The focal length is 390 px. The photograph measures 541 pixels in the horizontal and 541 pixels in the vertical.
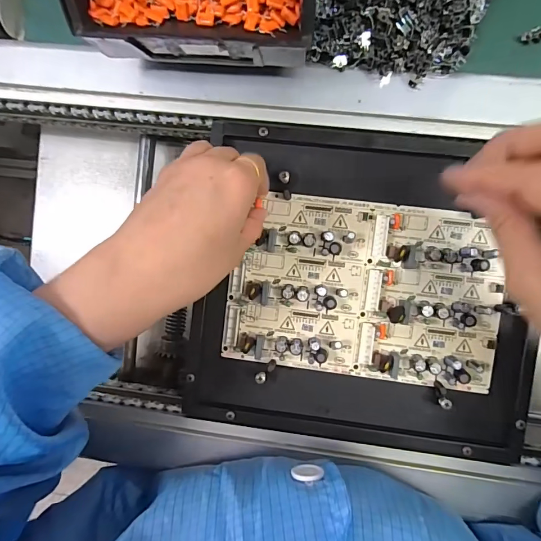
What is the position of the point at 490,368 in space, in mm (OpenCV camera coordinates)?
(169, 75, 296)

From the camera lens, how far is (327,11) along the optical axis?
28.5cm

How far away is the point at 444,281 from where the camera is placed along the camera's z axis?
298 millimetres

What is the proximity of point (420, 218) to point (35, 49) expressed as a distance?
33.2cm

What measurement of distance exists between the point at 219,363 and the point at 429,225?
198 millimetres

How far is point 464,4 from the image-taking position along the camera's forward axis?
26.7 centimetres

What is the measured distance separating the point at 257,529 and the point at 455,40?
1.116 feet

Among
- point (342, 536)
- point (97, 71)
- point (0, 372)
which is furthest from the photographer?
point (97, 71)

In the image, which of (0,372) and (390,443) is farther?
(390,443)

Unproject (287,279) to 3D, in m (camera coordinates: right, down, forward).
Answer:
(0.014, 0.007, 0.308)

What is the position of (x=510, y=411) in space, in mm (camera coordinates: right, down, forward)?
(181, 107, 291)

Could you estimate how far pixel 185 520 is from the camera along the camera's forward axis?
22.1 cm

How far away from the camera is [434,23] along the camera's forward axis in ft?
0.875

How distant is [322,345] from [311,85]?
200mm

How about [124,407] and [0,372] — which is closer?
[0,372]

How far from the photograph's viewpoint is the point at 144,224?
212 mm

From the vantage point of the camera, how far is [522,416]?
286 millimetres

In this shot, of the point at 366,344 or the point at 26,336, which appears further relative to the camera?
the point at 366,344

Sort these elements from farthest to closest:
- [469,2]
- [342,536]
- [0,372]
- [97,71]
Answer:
1. [97,71]
2. [469,2]
3. [342,536]
4. [0,372]

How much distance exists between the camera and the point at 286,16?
0.785 feet

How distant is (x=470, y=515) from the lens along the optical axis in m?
0.291

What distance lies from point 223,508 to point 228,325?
130 mm

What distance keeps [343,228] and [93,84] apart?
0.228 metres
